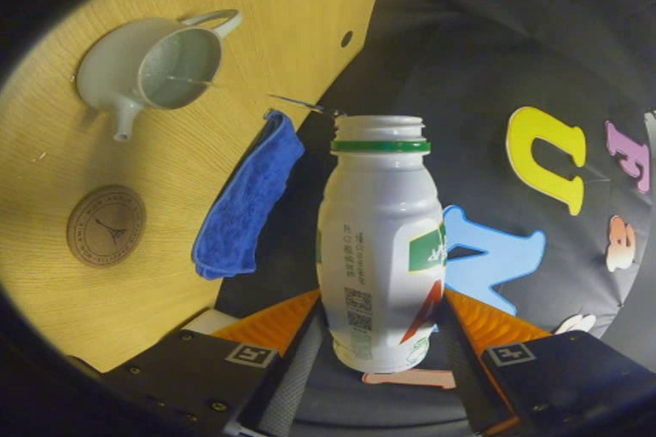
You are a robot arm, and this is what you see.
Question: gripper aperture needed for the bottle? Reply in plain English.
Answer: The bottle has a width of 0.051m.

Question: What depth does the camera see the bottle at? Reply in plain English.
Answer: Seen from the camera, the bottle lies at a depth of 0.096m.

